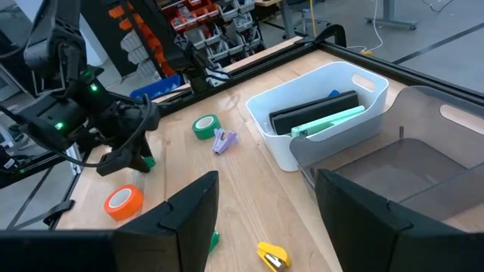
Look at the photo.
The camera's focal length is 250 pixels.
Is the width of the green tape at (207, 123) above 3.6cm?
yes
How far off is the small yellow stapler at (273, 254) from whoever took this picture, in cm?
27.2
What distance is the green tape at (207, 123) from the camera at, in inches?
21.1
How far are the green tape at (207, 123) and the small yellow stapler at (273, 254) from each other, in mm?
328
